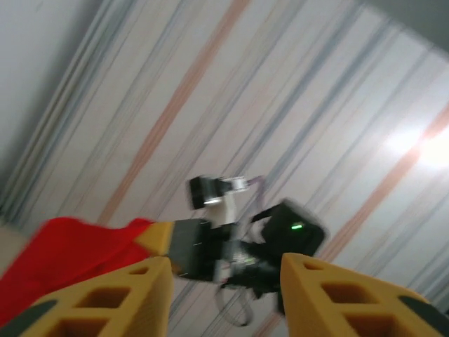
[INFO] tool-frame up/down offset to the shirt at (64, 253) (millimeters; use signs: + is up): -116
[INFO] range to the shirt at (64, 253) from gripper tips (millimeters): 229
